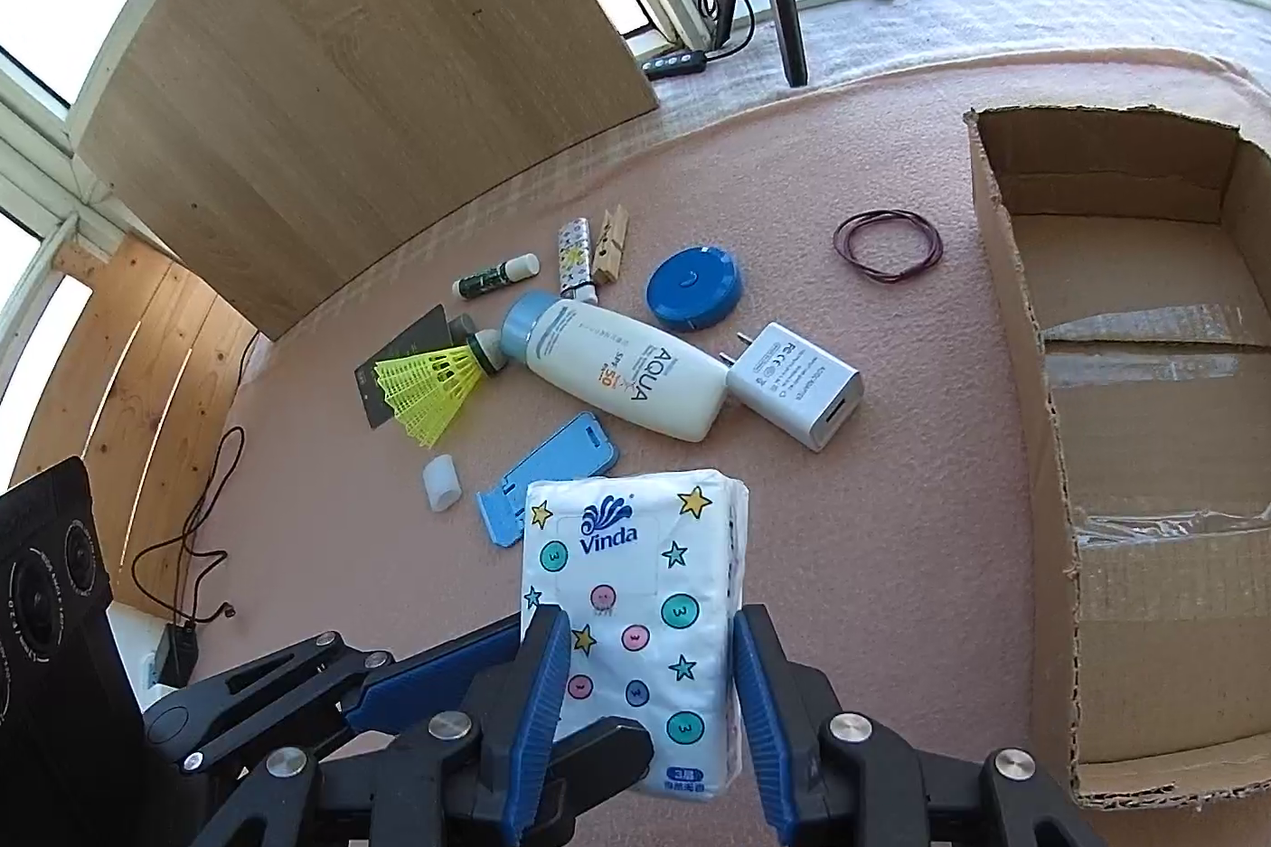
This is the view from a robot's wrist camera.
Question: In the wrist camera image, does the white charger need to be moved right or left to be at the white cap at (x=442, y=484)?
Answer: left

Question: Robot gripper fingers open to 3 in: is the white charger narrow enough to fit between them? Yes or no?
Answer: Yes.

